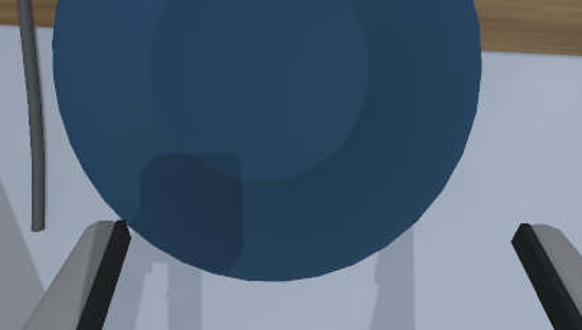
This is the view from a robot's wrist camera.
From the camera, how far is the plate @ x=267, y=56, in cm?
17.6cm
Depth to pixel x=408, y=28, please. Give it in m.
0.155m
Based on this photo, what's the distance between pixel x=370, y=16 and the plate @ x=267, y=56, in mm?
45mm
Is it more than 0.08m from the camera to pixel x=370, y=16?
yes
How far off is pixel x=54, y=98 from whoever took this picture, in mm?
211mm
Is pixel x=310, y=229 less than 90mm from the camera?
no
